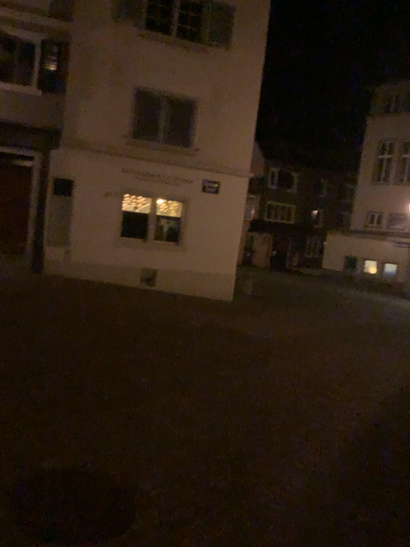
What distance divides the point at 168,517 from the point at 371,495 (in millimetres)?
1642

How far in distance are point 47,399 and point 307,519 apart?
2310mm

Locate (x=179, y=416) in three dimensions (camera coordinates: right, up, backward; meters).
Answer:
(-0.23, -1.36, -4.17)

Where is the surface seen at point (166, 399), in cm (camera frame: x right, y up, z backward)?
(-37, -130, -450)

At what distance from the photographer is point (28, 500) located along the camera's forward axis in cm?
259

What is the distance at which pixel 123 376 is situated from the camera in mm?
4879

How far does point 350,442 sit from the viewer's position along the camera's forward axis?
4371mm

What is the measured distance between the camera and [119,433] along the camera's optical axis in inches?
142

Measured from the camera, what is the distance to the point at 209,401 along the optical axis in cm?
468

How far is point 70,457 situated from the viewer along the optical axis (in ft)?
10.2

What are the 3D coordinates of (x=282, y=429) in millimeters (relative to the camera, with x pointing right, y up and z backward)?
(741, -1545, -4359)

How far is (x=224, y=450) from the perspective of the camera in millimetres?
3686

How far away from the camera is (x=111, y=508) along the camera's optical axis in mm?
2662

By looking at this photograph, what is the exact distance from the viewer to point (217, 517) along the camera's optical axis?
279cm
